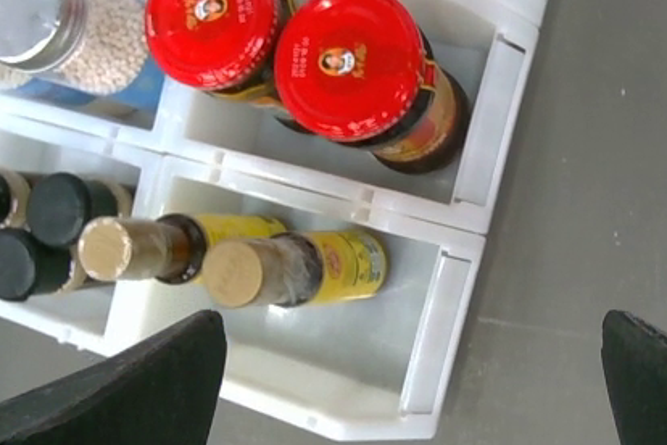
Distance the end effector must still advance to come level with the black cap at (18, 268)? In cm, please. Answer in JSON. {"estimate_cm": 12.5}
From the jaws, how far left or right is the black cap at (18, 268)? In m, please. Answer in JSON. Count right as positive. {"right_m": -0.218}
